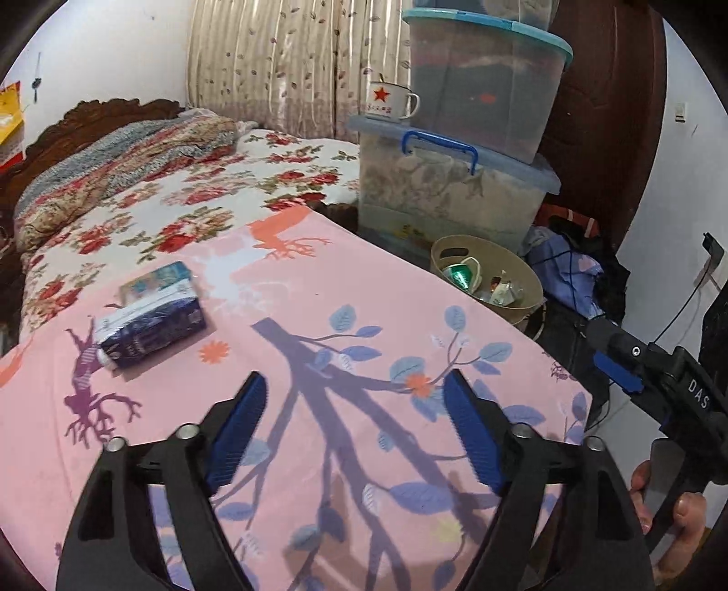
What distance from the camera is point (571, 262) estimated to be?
2.071 feet

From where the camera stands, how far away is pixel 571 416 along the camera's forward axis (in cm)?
22.5

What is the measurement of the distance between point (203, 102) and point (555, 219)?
2.33m

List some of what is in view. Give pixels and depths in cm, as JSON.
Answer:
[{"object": "pink bedspread", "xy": [319, 318], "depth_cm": 30.8}]

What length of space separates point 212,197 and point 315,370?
758mm

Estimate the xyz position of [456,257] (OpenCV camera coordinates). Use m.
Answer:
(0.203, -0.097, 0.541)

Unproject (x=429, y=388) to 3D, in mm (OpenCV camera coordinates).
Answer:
(68, 78, 250)

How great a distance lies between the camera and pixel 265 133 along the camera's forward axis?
1.29 m

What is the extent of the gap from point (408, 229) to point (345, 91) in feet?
3.16

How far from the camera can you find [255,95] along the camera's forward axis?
1243mm

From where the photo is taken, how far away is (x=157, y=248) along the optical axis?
518 millimetres

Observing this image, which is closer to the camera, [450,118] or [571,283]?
[450,118]

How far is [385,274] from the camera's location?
14.86 inches

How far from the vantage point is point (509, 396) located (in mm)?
245

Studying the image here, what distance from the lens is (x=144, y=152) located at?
1001 millimetres

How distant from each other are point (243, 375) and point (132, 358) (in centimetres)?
12.5

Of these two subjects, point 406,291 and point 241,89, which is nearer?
point 406,291

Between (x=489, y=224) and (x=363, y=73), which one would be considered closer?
(x=489, y=224)
